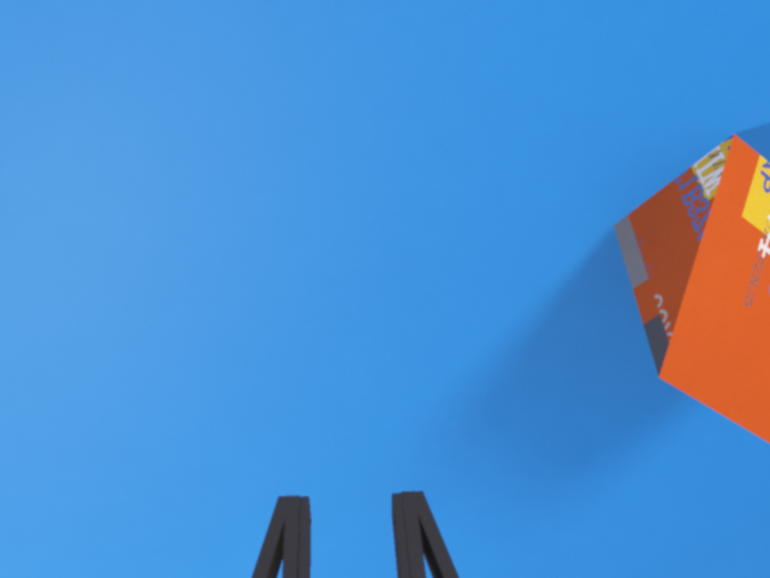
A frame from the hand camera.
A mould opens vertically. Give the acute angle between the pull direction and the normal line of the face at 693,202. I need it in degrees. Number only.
90

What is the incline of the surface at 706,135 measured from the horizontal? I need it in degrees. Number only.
0

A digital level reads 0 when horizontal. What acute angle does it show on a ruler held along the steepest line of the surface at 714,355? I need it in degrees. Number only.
55

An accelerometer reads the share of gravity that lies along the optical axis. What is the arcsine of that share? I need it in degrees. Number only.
45

